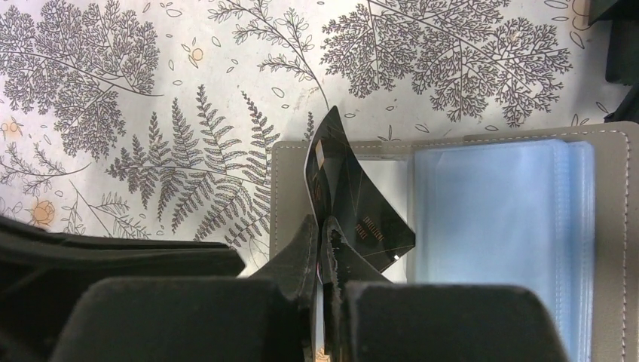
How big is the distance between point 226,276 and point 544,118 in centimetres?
17.2

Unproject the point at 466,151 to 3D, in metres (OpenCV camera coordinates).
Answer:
(0.067, -0.015, 0.152)

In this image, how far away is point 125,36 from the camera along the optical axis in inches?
8.21

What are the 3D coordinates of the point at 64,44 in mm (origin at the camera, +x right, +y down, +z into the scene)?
(-177, -96, 221)

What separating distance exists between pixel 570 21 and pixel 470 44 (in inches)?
1.71

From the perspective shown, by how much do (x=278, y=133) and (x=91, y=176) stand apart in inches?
5.39

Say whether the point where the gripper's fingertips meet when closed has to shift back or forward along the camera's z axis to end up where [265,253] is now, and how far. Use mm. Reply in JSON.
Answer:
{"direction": "forward", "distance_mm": 39}

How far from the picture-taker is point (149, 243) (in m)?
0.16

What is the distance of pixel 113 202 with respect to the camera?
21.4 centimetres

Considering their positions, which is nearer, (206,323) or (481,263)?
(206,323)

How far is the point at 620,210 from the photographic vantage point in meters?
0.15

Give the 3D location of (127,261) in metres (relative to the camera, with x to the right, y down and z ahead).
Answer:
(-0.076, 0.030, 0.126)

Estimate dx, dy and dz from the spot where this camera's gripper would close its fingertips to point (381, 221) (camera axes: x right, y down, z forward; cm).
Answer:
(3.0, 0.0, 1.3)

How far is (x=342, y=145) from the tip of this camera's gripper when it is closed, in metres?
0.04

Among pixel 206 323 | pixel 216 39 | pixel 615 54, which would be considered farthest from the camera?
pixel 216 39

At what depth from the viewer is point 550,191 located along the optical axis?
0.468 ft

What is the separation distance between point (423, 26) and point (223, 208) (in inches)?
5.85

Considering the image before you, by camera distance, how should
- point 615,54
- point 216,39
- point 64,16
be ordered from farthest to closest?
point 64,16 > point 216,39 > point 615,54

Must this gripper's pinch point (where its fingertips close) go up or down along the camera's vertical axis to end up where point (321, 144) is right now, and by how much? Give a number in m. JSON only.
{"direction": "up", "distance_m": 0.036}

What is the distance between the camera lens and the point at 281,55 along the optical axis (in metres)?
0.18

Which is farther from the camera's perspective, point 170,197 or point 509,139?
point 170,197

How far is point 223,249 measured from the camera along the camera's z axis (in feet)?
0.56

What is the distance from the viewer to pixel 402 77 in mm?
168

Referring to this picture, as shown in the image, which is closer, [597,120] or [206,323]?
[206,323]

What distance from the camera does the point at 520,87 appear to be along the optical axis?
0.508 ft

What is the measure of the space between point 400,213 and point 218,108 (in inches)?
4.78
